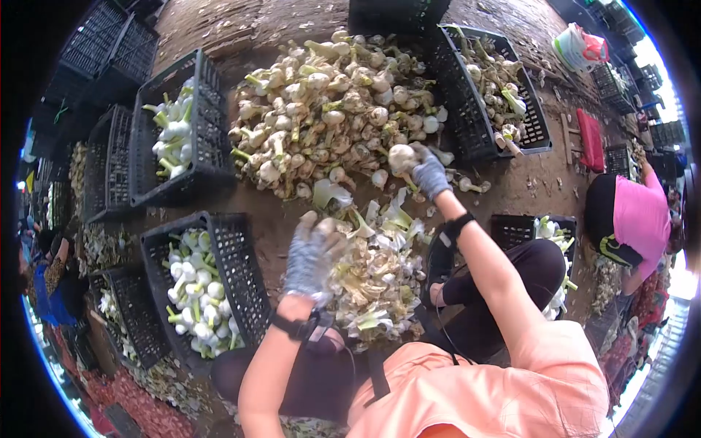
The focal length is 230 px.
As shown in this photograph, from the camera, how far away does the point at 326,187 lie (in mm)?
608

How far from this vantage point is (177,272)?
0.479 metres

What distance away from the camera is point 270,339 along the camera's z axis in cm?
27.8

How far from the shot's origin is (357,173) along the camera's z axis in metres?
0.662

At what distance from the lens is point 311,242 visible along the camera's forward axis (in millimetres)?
327

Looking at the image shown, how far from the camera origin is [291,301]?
0.298 m

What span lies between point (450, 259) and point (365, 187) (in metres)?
0.357

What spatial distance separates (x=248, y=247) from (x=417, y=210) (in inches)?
21.73

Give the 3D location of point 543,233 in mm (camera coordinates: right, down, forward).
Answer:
(604, 34, 549)

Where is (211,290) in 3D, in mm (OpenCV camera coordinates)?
(-399, 184, 498)

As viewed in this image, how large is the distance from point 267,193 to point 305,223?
0.387 metres

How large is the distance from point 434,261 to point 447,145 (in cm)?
39.2

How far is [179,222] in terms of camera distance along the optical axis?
0.447 meters

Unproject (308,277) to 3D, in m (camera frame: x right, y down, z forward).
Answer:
(-0.072, 0.079, 0.310)

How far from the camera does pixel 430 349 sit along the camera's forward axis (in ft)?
1.331

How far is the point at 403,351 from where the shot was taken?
0.409m

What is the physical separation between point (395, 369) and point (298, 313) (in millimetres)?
241
